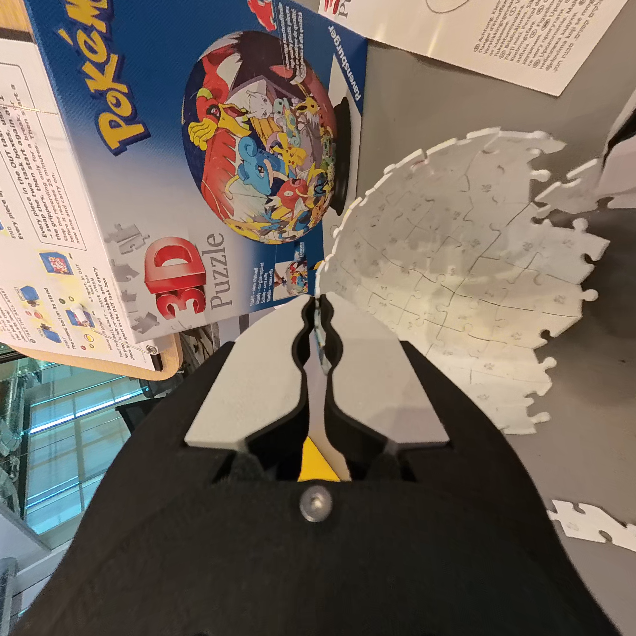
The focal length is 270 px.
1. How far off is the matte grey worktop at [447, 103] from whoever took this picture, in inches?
Around 6.6 in.
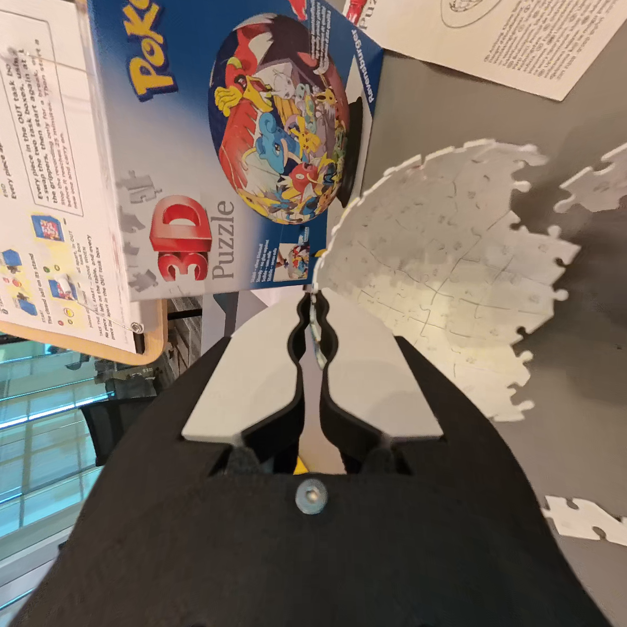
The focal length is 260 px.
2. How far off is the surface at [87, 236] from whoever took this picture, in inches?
Around 9.5 in.
